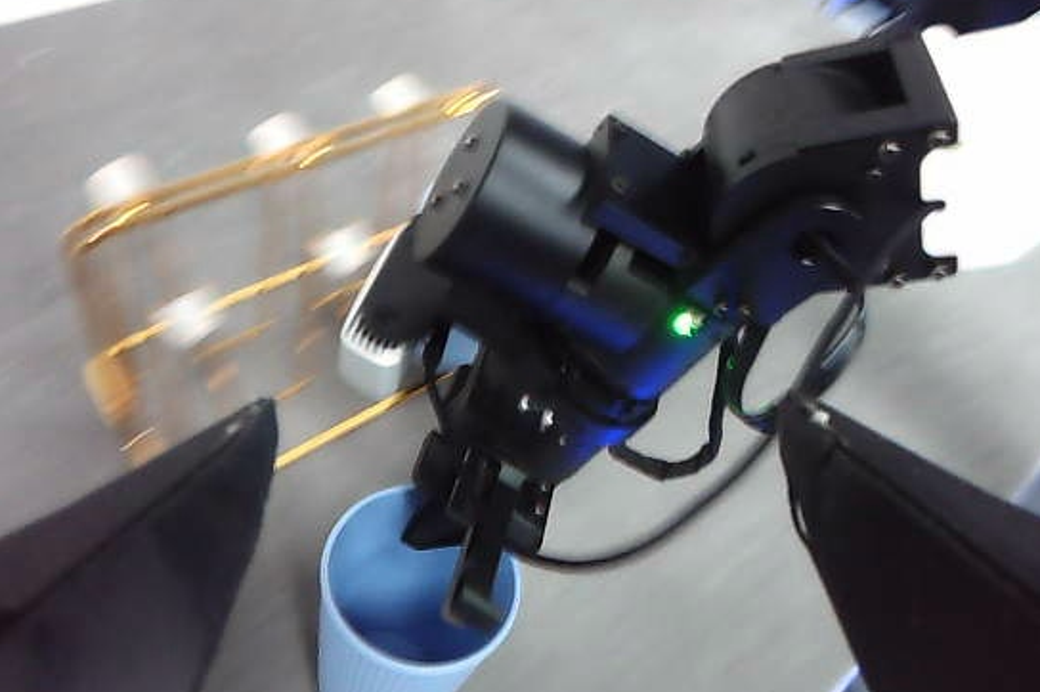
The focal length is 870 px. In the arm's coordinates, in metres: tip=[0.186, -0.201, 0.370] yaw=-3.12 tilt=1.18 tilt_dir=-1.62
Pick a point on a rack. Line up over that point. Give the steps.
Rack: at (249, 171)
Where the gripper would land: below the picture
Offset right in the picture: about -0.113 m
Offset up in the picture: about 0.273 m
Picture right, in the arm's axes = (cos(yaw), sin(yaw)) = (cos(-3.12), sin(-3.12)) = (-1.000, -0.022)
Picture up, in the arm's axes = (-sin(yaw), cos(yaw)) = (0.022, -1.000)
Move = offset right * picture right + offset up * picture up = -0.113 * (-1.000, -0.022) + 0.273 * (0.022, -1.000) = (0.119, -0.271) m
Target = tip + move = (0.186, -0.201) + (0.119, -0.271) = (0.305, -0.472) m
Distance to move = sqrt(0.119^2 + (-0.271)^2) = 0.296 m
Lined up before moving (within 0.02 m)? 0.296 >= 0.02, so no
